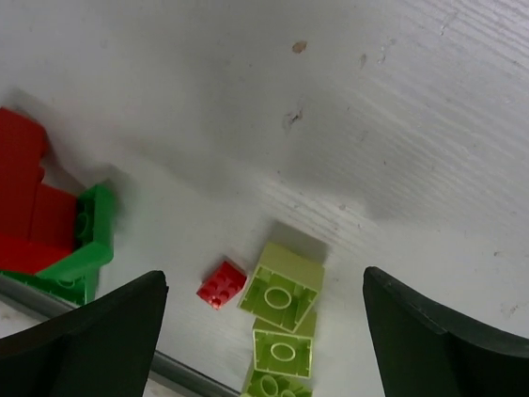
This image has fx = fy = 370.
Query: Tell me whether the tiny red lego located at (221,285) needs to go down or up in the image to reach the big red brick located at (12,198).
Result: up
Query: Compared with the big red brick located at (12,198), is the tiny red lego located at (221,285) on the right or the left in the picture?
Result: right
